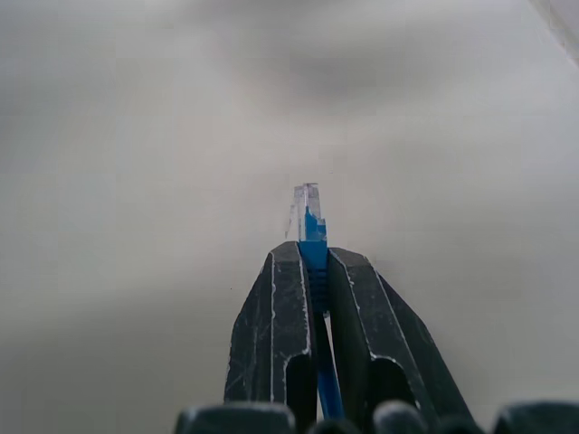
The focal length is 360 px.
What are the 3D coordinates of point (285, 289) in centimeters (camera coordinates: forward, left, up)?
(6.9, 0.0, -1.4)

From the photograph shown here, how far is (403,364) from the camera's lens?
0.06 metres

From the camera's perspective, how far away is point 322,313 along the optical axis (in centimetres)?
8.1

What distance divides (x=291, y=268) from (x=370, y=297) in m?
0.02

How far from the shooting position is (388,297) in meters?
0.07

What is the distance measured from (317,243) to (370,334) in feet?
0.11

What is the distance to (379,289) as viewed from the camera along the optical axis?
0.07 m

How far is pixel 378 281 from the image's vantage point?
0.239 ft

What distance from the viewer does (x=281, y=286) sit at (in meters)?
0.07

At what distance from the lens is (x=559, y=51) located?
18.2cm

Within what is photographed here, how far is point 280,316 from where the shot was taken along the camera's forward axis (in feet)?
0.21

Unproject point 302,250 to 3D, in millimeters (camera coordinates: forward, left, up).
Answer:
(89, -4, -8)

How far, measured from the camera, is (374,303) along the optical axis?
0.07 metres

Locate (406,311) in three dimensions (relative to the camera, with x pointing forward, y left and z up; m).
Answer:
(0.067, -0.023, -0.018)
